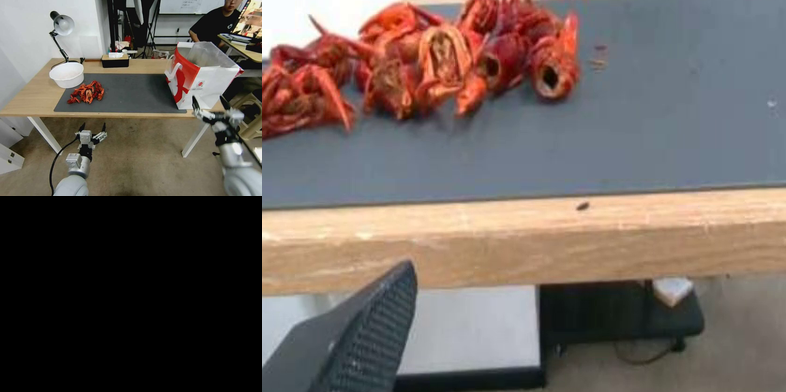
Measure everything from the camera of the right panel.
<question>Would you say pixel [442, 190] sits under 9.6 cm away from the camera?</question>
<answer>No.</answer>
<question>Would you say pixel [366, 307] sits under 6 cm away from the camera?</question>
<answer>No.</answer>
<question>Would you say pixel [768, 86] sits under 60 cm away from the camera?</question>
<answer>Yes.</answer>
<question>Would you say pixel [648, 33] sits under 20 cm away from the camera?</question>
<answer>No.</answer>
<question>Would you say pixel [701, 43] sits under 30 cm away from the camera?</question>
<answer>No.</answer>
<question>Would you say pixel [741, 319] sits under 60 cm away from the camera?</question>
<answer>No.</answer>
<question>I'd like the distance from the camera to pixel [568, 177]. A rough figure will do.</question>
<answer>Roughly 22 cm.</answer>
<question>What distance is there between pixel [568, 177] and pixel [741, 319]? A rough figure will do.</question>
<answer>Roughly 127 cm.</answer>
